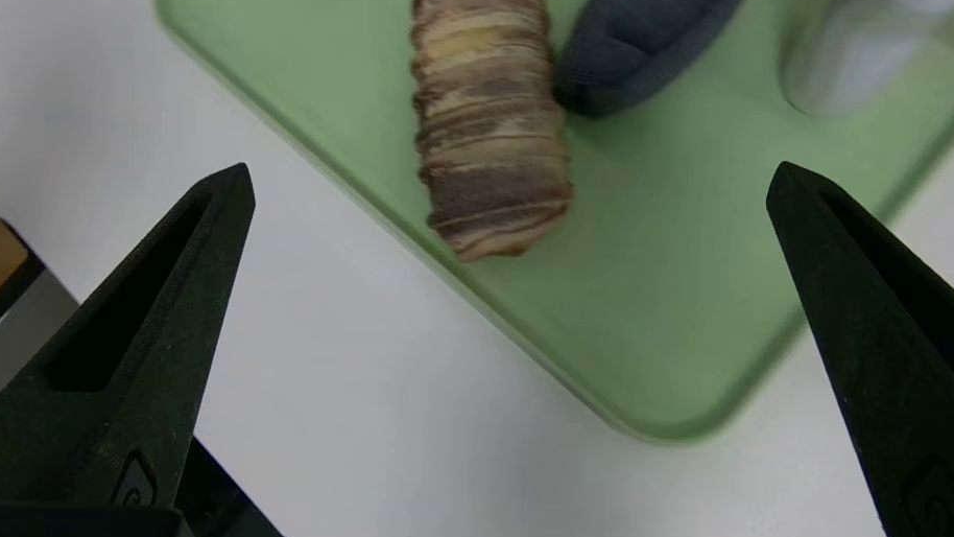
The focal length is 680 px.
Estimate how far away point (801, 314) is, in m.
0.289
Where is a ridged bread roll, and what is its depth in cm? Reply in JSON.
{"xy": [493, 150], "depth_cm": 29.1}
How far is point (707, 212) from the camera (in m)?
0.308
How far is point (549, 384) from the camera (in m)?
0.307
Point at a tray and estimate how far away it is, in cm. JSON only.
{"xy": [646, 302], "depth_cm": 30.4}
